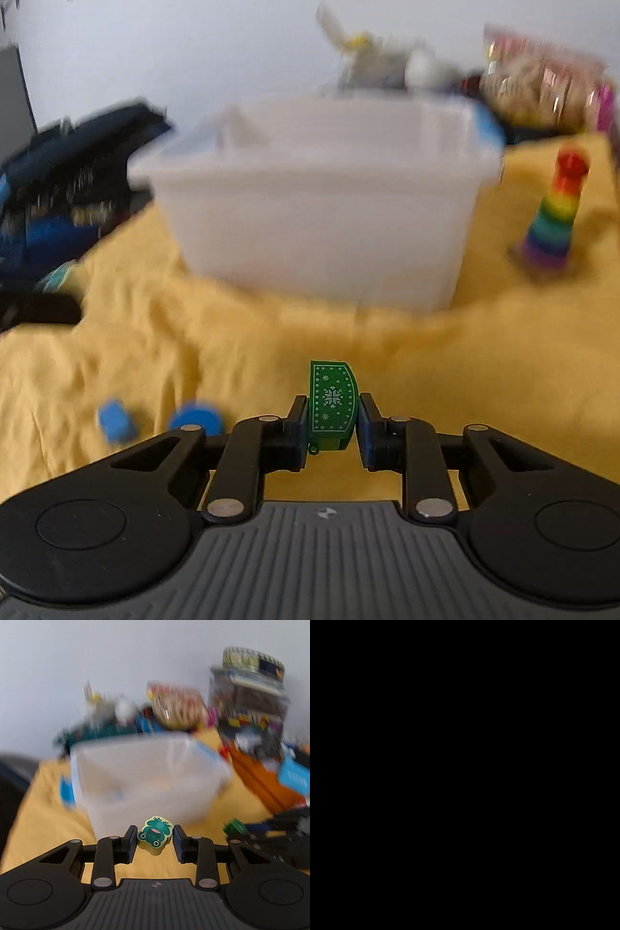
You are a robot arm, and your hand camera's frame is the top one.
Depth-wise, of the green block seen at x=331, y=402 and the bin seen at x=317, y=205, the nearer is the green block.
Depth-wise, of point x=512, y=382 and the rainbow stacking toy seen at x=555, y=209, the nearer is point x=512, y=382.
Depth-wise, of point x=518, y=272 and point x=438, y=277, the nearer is point x=438, y=277.
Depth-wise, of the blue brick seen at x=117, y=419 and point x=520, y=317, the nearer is the blue brick seen at x=117, y=419.
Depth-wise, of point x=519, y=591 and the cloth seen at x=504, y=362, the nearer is point x=519, y=591.
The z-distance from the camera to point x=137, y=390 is 24cm.
